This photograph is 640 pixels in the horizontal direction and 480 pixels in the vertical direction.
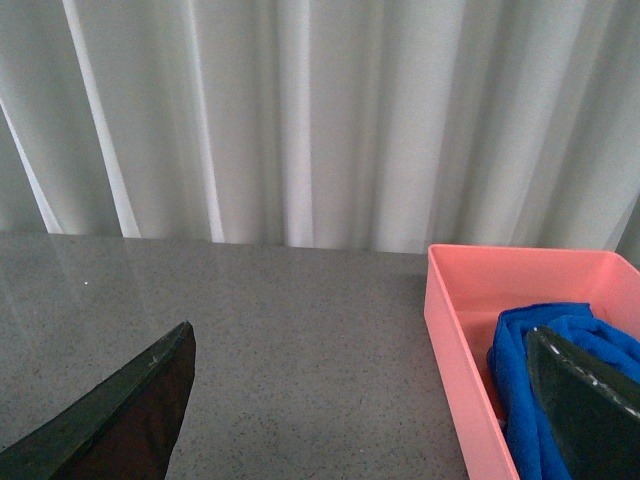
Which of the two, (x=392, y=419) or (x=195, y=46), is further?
(x=195, y=46)

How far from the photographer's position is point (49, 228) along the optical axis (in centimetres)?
73.5

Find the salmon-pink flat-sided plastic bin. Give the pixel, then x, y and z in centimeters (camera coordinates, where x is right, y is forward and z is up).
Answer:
[455, 344], at (13.1, 38.5, -9.7)

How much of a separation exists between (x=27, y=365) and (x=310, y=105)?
488 millimetres

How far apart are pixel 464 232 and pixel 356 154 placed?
0.798 feet

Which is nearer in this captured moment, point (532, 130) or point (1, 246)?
point (532, 130)

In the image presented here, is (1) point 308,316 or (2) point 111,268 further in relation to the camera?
(2) point 111,268

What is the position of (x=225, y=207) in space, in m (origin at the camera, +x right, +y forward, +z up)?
(-0.160, 0.675, 0.063)

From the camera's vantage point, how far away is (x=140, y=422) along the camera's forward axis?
0.08 metres

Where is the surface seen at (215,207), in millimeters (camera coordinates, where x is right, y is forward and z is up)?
(-177, 673, 63)

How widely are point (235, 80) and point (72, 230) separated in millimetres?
429

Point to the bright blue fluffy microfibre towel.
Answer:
[517, 375]

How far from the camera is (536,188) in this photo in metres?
0.62

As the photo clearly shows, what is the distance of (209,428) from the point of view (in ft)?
1.30

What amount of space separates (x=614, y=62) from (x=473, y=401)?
51.6 cm

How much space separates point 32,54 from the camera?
0.59 metres

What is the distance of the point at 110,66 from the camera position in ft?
1.87

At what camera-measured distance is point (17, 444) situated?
0.06 metres

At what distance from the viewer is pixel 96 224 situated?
754mm
